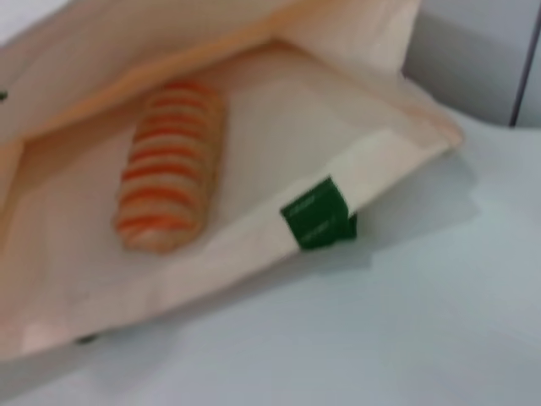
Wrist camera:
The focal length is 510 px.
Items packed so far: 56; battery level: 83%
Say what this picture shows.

A slightly blurry view of an open, cream-coloured bag with an orange-and-cream striped, bread-like item in it, lying on a pale surface.

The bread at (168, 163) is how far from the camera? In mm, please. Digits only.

342

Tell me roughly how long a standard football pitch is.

A standard football pitch is roughly 105 metres long.

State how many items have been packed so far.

56 items

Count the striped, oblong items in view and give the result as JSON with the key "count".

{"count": 1}

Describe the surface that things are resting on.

It is a smooth, plain white or pale grey surface.

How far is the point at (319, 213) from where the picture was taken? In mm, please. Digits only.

310

